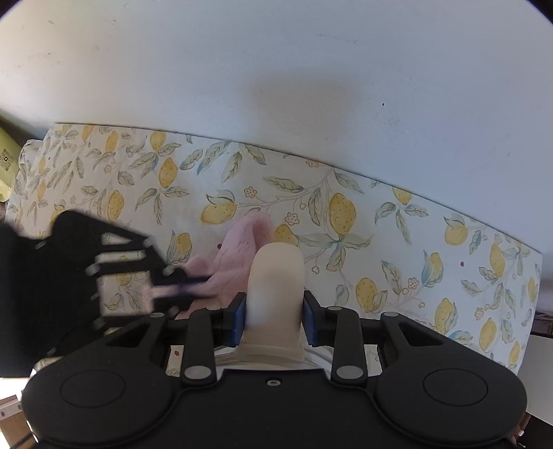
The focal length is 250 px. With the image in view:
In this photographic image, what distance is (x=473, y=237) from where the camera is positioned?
0.863 ft

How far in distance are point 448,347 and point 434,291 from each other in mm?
245

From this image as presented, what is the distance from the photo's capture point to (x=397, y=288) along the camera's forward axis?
0.868ft

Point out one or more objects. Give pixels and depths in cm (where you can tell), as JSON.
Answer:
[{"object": "pink cloth", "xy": [238, 249]}, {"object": "white wall", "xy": [276, 69], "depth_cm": 16.5}, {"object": "lemon-print tablecloth", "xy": [380, 241], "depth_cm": 27.3}]

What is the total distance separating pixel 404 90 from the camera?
0.141 m

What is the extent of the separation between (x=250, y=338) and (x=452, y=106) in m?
0.198

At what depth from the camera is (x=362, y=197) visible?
283 mm

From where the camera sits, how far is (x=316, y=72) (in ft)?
0.512

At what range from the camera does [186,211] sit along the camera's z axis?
0.299 metres

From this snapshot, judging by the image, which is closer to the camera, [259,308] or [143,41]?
[259,308]

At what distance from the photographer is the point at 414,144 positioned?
19.6cm

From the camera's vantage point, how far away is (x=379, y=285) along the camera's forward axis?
0.878 ft

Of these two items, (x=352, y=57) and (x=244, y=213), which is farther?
(x=244, y=213)

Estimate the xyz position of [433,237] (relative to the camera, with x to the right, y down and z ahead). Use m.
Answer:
(0.194, -0.004, 0.268)

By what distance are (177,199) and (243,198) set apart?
0.278ft

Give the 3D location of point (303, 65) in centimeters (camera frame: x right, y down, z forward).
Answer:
(2.2, -12.6, 15.4)

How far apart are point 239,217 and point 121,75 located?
21.6 centimetres

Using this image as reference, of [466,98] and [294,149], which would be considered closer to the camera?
[466,98]
